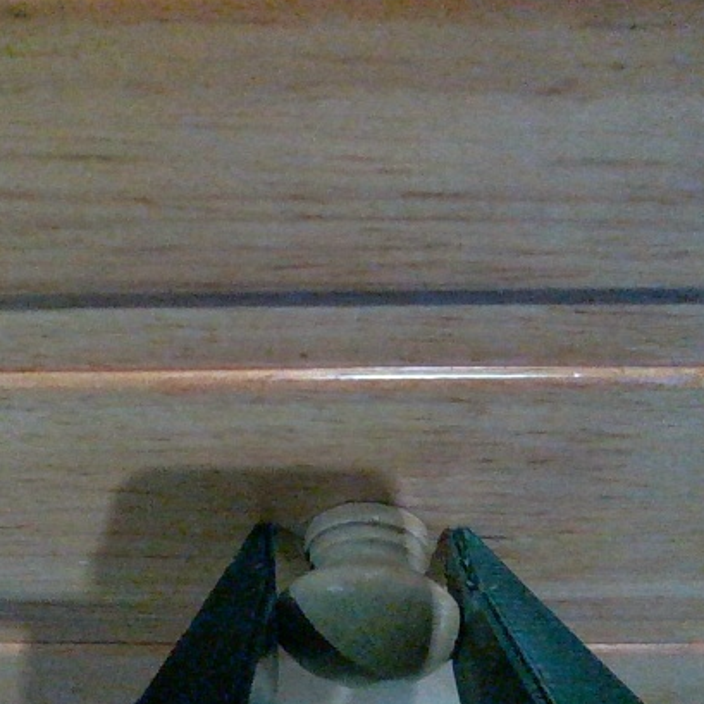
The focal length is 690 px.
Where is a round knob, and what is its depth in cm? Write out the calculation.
Pixel: (362, 620)
Opposite edges: (368, 503), (368, 682)
Size in pixels = 682 - 503 = 179 px
True size ≈ 2.3 cm
Distance = focal length · true size / size in pixels = 690 · 2.3 / 179 = 8.9 cm
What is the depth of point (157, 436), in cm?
8.6
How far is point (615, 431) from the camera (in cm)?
8.5
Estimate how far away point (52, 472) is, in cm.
9.1
